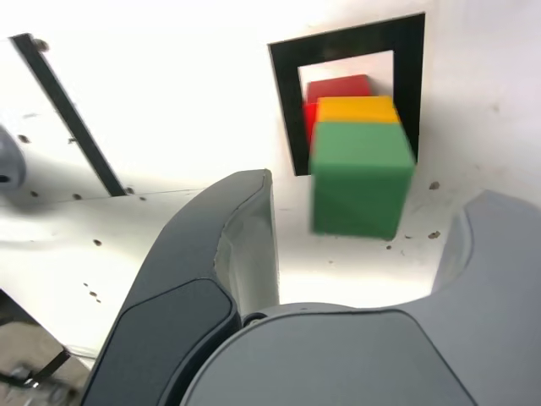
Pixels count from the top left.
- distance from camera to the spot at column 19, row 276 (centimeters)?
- Close to 45.8 cm.
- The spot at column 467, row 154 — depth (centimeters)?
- That's 24.5 cm.
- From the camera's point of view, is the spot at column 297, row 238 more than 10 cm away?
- yes
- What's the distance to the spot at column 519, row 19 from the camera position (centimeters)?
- Roughly 19.0 cm from the viewpoint.
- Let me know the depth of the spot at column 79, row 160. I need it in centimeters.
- The spot at column 79, row 160 sits about 30.8 cm away.
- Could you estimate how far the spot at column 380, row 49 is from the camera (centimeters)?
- Depth: 21.1 cm.
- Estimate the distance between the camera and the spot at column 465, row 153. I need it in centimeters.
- 24.5 cm, roughly.
